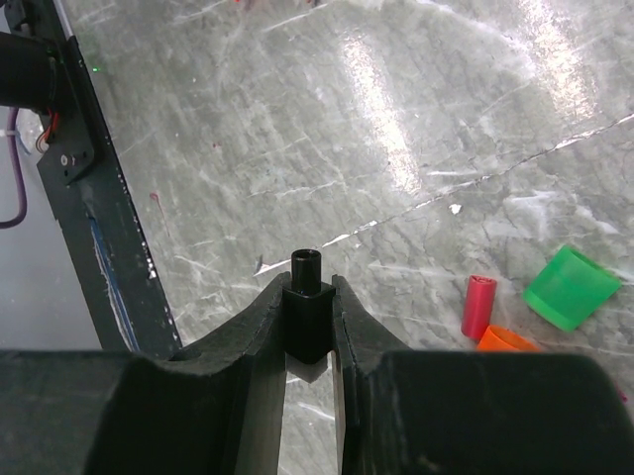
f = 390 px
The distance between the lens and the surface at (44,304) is 18 inches.
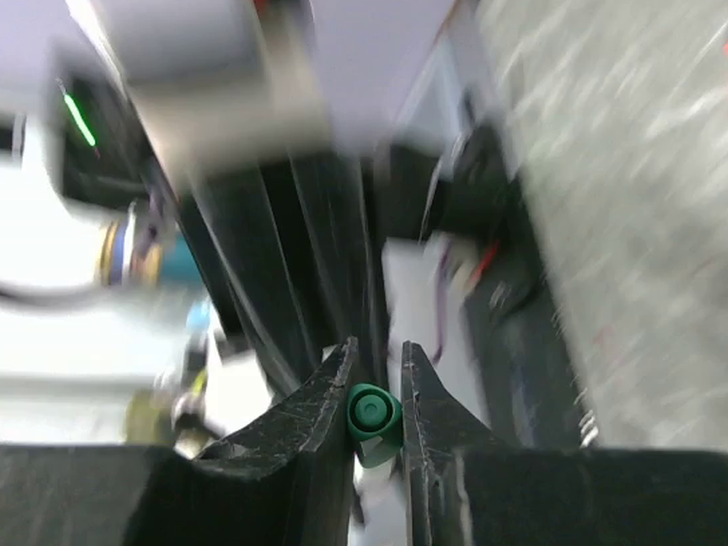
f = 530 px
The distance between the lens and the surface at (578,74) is 16 inches.
